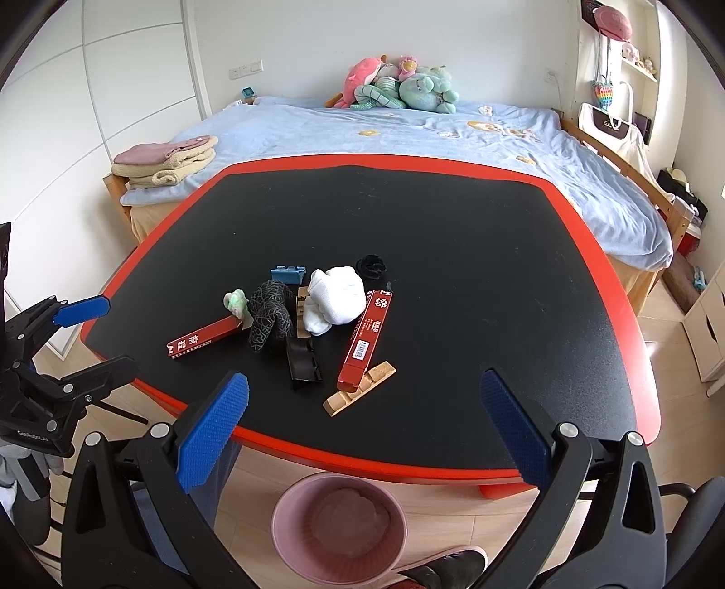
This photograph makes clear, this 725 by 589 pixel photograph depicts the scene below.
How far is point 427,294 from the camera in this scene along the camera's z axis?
0.258 m

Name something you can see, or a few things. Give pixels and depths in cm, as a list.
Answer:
- black holder [303,358]: 21.1 cm
- pink bin [339,526]: 43.0 cm
- patterned black sock [268,313]: 20.2 cm
- white sock [337,299]: 21.1 cm

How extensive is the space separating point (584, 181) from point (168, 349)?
104.4 centimetres

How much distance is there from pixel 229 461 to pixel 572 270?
0.604 metres

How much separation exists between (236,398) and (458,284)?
22.6cm

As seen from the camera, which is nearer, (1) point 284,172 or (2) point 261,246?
(2) point 261,246

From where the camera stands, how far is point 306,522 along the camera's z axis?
412 mm

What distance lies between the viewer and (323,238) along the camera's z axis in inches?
12.81

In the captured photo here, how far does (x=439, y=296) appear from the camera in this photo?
25.5 cm

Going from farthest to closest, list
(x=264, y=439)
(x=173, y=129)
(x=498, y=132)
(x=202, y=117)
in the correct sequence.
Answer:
(x=202, y=117), (x=173, y=129), (x=498, y=132), (x=264, y=439)

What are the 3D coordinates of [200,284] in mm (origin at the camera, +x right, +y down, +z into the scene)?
(-190, -11, 288)

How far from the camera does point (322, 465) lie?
0.166m

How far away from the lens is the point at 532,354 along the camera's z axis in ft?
0.667

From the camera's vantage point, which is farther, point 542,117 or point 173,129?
point 173,129

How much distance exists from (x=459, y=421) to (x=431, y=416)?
2.1 cm

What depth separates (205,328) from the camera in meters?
0.226

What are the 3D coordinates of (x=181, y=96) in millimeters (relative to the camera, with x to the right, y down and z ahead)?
(-1200, -1311, 1205)

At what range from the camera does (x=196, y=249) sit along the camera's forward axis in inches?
13.31
